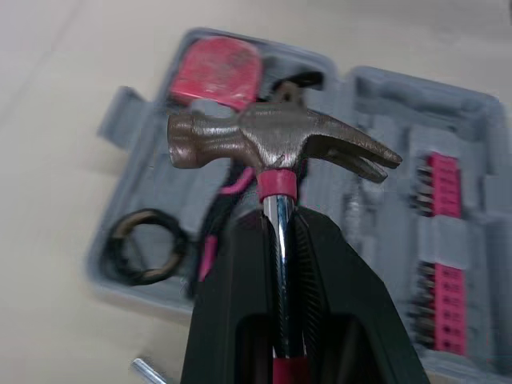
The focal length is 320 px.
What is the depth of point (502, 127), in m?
0.212
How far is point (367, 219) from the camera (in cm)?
19.1
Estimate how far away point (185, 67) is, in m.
0.219
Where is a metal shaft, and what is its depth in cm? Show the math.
Position in the image: (280, 206)
Endpoints: (278, 195), (288, 357)
Size in the image = √((288 - 278)² + (357 - 195)²) = 162 px
Real size ≈ 4.4 cm
Depth = focal length · real size / size in the image = 320 · 4.4 / 162 = 8.7 cm
